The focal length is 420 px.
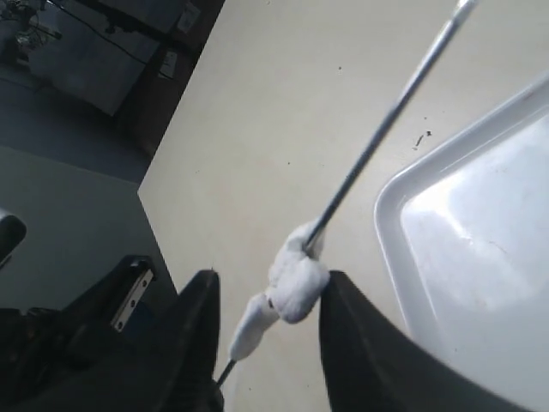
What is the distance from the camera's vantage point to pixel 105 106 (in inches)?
71.56

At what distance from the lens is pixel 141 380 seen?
66 mm

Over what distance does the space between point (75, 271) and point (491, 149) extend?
1442 mm

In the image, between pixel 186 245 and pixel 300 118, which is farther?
pixel 186 245

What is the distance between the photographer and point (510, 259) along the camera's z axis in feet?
0.75

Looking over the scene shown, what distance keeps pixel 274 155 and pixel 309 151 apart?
0.06 m

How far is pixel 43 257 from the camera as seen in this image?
1372 mm

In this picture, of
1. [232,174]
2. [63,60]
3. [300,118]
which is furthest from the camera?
[63,60]

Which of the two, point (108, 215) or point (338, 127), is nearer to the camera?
point (338, 127)

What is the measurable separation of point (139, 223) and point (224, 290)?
1120 millimetres

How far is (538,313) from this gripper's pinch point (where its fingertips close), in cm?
16.3

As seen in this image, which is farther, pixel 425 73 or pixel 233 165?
pixel 233 165

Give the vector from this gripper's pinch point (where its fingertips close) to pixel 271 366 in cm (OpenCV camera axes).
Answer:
(-0.1, 12.0, 24.0)

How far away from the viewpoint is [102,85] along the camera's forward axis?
5.758 ft

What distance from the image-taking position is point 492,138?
258 mm

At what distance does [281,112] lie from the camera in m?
0.47

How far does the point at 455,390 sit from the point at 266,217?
371mm

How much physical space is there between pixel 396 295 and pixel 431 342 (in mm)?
34

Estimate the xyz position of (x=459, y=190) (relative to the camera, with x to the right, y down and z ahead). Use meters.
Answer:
(0.117, 0.002, 0.266)

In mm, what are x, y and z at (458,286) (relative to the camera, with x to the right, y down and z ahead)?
(108, 57, 248)

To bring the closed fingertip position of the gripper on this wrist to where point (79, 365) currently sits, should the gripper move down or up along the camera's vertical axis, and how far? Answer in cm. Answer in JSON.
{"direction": "down", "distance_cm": 5.1}

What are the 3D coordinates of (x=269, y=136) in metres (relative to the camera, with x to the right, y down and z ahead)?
(-0.004, -0.060, 0.480)

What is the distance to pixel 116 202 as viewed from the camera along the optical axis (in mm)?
1454

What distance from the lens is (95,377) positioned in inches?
2.64

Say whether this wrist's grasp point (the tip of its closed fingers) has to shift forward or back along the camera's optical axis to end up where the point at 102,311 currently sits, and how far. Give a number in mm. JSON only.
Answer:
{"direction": "forward", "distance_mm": 114}

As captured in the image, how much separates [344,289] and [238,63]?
1.826 feet

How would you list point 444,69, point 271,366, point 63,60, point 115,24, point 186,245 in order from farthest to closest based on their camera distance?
1. point 63,60
2. point 115,24
3. point 186,245
4. point 271,366
5. point 444,69
